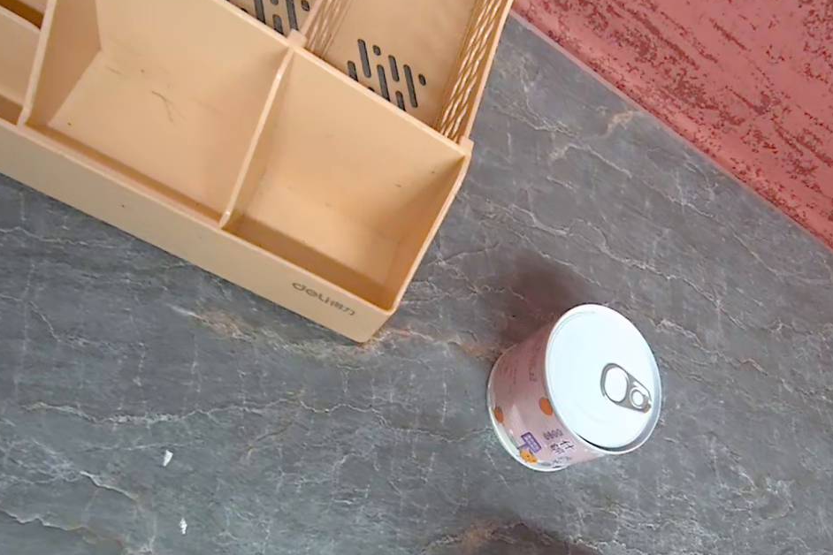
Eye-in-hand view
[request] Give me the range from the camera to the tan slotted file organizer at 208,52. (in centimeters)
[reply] 24.9 centimeters.
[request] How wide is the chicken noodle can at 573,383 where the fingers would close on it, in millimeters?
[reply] 94 millimeters.
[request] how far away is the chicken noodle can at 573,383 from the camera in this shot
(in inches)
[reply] 11.9 inches.
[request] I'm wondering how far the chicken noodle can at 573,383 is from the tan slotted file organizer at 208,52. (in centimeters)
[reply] 21.6 centimeters.
